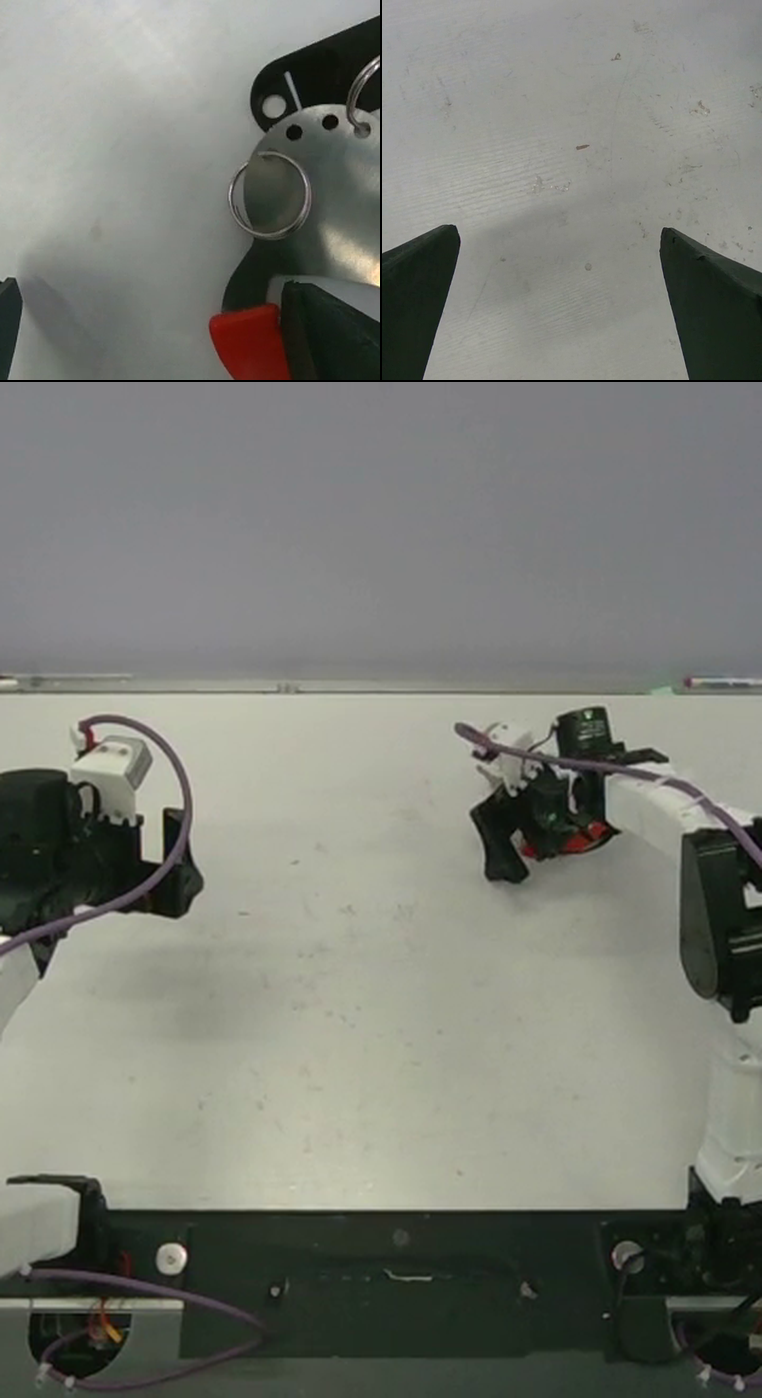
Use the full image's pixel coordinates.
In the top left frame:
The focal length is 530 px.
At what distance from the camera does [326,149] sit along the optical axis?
5.61 inches

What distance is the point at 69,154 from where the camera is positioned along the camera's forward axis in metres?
0.15

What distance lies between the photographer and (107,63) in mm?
143

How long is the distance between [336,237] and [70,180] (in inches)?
2.97

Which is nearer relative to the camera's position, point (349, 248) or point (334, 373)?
point (334, 373)

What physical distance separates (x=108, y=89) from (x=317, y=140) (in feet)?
0.19

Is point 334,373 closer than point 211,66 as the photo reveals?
Yes

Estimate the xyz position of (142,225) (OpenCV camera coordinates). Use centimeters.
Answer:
(-1.4, 1.0, 14.9)

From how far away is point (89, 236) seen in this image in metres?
0.15

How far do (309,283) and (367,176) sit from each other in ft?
0.11

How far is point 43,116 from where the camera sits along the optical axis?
0.479 feet

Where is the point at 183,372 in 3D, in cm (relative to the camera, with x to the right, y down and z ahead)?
(-0.2, 5.5, 15.5)

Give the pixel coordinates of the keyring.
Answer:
(375, 200)

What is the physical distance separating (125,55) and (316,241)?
7.2 centimetres

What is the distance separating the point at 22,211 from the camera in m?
0.15

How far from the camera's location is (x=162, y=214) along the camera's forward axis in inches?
5.85

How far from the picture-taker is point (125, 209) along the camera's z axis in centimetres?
14.9

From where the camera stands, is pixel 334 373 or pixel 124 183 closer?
pixel 334 373

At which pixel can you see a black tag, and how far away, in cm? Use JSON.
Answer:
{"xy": [340, 56], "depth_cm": 14.1}
